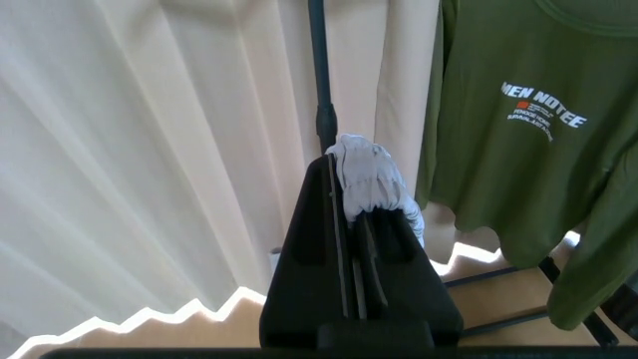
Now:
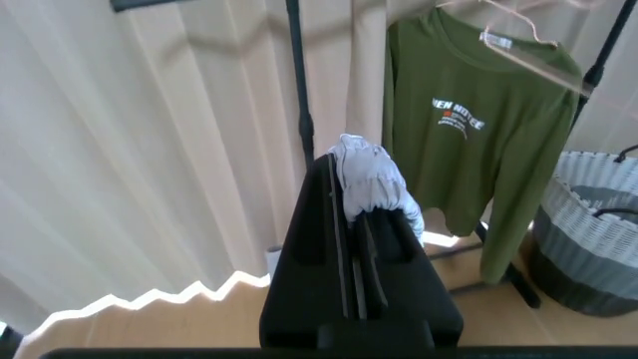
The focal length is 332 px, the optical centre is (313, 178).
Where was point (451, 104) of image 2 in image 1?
[531, 91]
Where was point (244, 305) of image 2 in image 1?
[249, 325]
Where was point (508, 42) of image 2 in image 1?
out of view
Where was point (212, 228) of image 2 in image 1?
[210, 243]
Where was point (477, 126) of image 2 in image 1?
[573, 123]
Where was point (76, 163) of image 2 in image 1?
[30, 167]
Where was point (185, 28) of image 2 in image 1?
out of view
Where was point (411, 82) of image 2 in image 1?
[470, 61]
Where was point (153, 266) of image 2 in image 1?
[141, 285]
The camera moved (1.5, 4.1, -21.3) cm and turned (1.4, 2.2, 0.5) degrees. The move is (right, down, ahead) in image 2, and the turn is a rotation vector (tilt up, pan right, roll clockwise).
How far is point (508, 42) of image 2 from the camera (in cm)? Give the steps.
Match in image 1: out of view, so can't triangulate
Depth by eye ≈ 62.1 cm
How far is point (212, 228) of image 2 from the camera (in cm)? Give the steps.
Match in image 1: (210, 243)
Lens distortion: small
With the camera's turn undone = (210, 243) rotated by (-1.4, -2.2, -0.5) degrees = (196, 253)
Shift in y = 253 - 228 = 25 px
Pixels from centre = 253 - 178 = 75 px
Depth = (focal length × move down - pixels from centre × move ahead) / shift = (332 × 4.1 - 75 × (-21.3)) / 25 = (1361.2 - (-1597.5)) / 25 = 2958.7 / 25 = 118.3 cm
